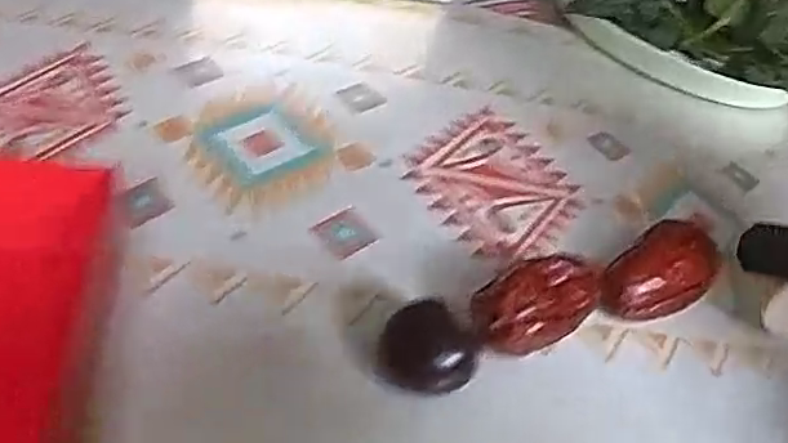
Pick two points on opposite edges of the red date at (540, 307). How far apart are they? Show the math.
True span ≈ 2.5 cm
Endpoints: (518, 265), (559, 340)
Span in pixels = √((559 - 518)² + (340 - 265)²) = 85 px
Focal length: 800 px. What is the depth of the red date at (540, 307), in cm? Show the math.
Distance = focal length × true span / span in pixels = 800 × 2.5 / 85 = 23.5 cm
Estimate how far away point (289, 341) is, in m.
0.226
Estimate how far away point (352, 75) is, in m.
0.340
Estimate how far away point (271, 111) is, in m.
0.305
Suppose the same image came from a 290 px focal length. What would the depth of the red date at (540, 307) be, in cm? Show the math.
Distance = focal length × true span / span in pixels = 290 × 2.5 / 85 = 8.5 cm
